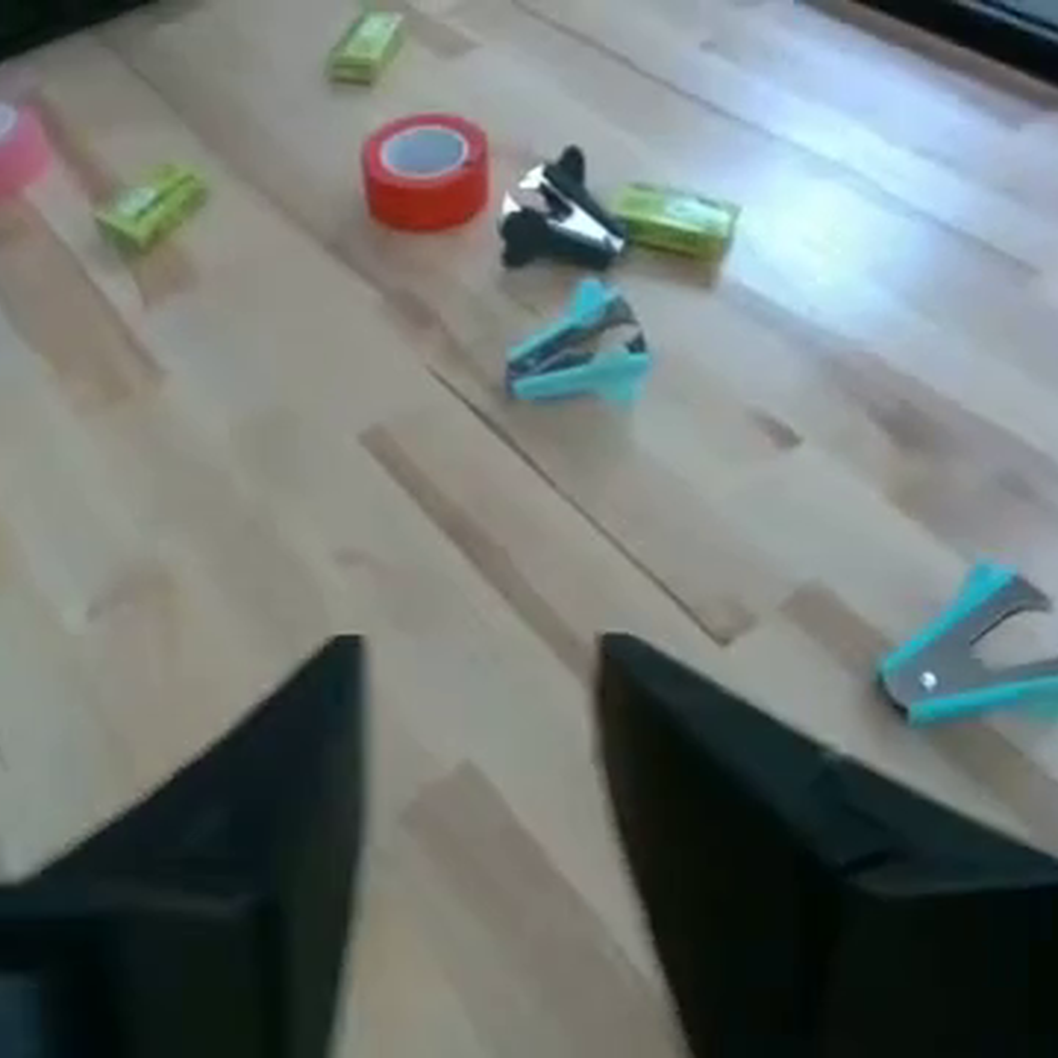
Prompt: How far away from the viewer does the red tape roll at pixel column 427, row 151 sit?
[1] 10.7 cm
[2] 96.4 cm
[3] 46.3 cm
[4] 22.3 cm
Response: [3] 46.3 cm

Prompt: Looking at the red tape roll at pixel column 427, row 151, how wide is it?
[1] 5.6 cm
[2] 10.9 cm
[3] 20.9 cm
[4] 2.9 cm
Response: [1] 5.6 cm

